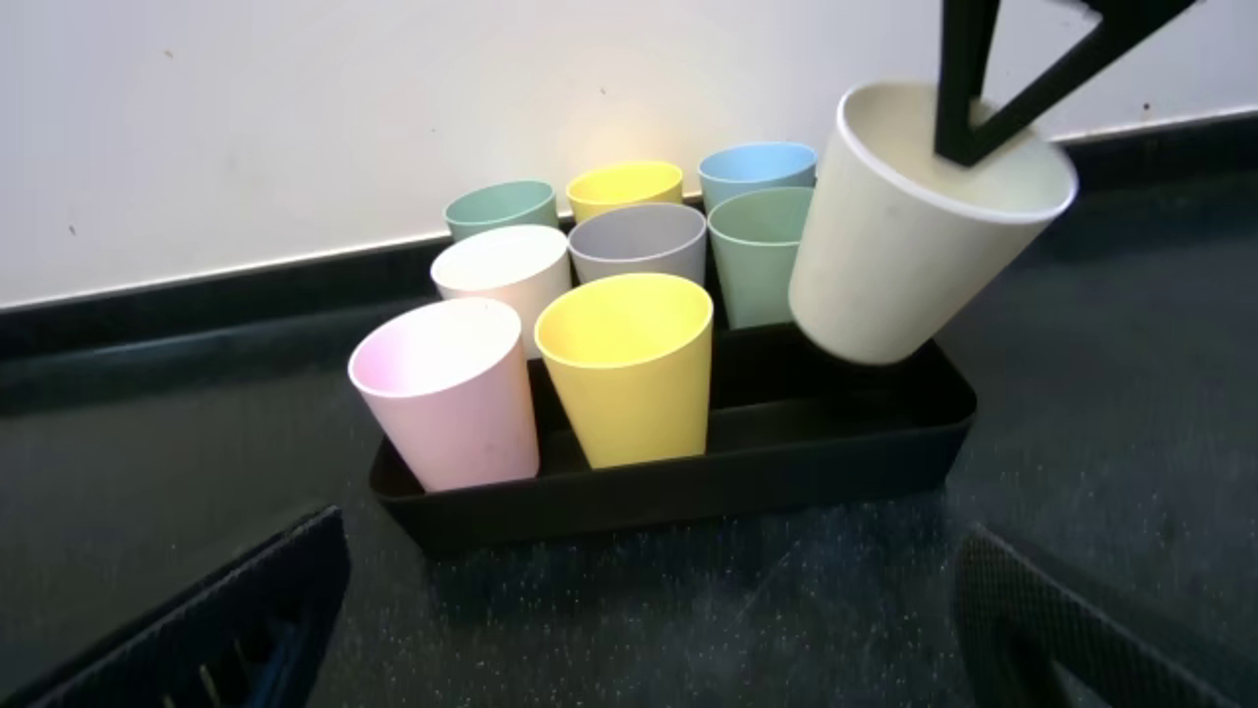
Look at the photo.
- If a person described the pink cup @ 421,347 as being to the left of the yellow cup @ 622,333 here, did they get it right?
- yes
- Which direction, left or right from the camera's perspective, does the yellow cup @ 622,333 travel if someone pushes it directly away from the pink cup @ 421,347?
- right
